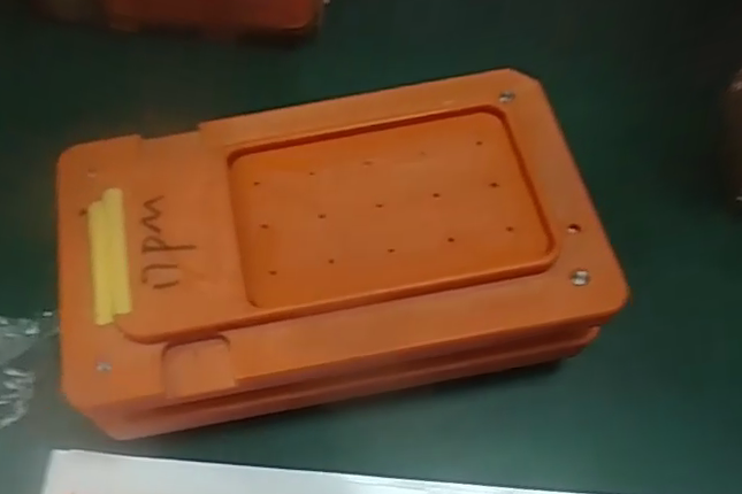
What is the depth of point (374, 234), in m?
0.249
